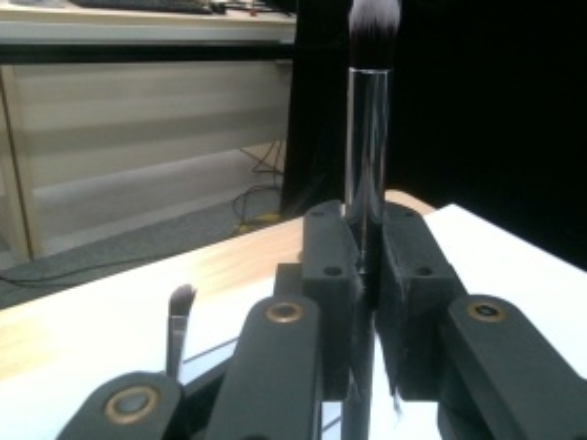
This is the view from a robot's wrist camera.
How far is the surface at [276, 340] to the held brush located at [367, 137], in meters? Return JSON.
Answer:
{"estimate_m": 0.043}
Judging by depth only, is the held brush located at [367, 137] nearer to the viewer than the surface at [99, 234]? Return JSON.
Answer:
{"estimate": true}
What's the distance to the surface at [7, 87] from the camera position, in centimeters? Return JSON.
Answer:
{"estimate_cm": 120.1}
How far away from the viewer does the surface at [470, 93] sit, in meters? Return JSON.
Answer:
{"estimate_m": 1.246}
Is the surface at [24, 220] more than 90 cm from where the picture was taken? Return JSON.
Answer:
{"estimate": true}
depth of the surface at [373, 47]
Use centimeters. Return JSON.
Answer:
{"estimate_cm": 8.2}
